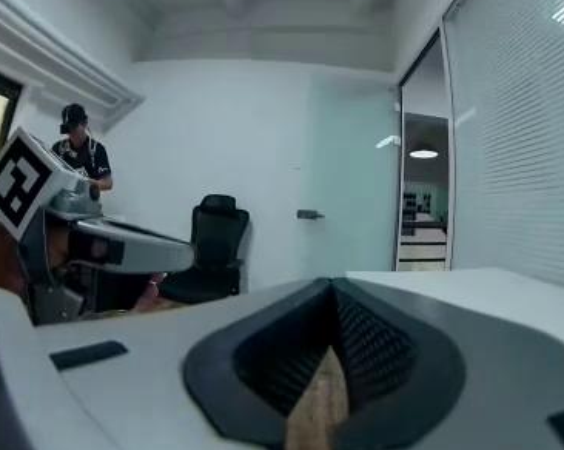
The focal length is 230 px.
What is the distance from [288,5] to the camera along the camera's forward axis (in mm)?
1833

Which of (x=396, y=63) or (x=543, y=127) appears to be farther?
(x=396, y=63)

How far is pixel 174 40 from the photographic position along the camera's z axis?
204.8 cm

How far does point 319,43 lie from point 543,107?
2.097 metres

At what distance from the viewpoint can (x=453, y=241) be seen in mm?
979

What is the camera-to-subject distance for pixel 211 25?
197.5 centimetres

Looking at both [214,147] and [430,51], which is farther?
[214,147]

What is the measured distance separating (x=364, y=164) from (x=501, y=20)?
144.7 centimetres

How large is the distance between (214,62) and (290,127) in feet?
3.560

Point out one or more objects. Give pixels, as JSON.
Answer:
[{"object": "person", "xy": [80, 148]}]

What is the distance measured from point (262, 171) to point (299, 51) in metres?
1.254

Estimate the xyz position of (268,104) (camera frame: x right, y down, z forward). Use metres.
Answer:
(-0.150, -1.075, 1.926)

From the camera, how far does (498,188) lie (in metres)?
0.660

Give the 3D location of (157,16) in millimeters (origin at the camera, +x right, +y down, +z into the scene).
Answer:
(-1707, -2417, 2072)

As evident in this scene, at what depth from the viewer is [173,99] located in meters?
2.067

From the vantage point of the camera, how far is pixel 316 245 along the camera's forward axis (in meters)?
1.967

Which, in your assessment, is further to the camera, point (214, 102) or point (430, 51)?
point (214, 102)

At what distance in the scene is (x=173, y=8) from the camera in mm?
1990
